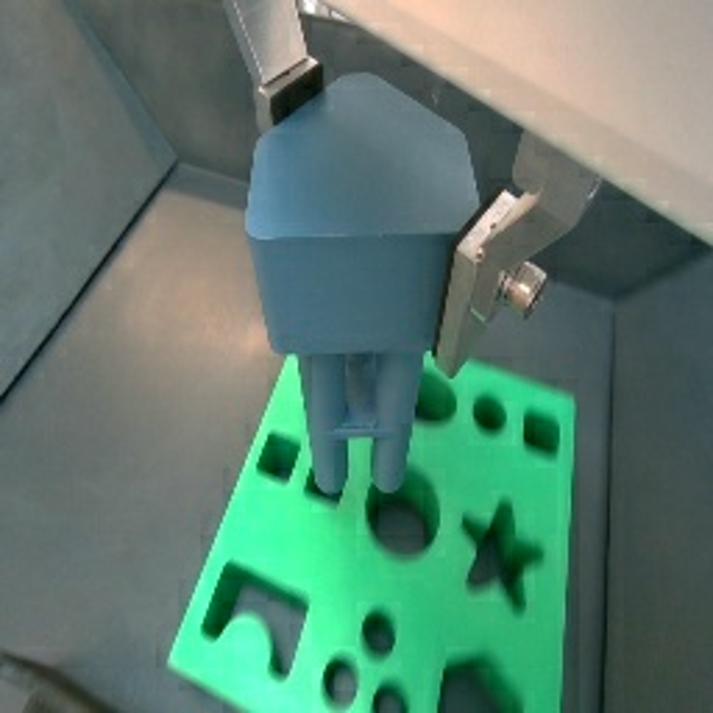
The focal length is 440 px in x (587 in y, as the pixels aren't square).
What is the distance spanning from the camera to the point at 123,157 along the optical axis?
20.55 inches

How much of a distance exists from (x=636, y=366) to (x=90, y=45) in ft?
2.083

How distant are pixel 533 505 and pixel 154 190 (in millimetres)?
506

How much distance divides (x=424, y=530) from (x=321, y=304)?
258 millimetres

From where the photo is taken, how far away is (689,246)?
15.03 inches

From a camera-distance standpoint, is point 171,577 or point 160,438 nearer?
point 171,577

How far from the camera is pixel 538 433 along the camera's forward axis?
353mm

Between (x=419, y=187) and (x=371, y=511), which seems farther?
(x=371, y=511)

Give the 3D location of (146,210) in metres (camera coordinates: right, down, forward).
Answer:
(-0.249, -0.135, 0.532)

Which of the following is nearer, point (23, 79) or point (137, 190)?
point (23, 79)

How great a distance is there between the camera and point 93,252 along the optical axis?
48.8 centimetres

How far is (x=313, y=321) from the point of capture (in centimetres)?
13.5

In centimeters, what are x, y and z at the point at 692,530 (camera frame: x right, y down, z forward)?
(23.2, 8.9, 29.1)

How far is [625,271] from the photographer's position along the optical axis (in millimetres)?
424

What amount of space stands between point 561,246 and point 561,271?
0.078 ft

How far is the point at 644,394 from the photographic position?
1.206ft

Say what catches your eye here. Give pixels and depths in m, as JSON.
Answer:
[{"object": "prongs", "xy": [357, 419], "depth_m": 0.199}, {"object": "star cutout", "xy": [505, 552], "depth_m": 0.321}, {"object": "green shape board", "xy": [291, 572], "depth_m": 0.290}]

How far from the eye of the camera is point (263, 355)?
0.431 metres
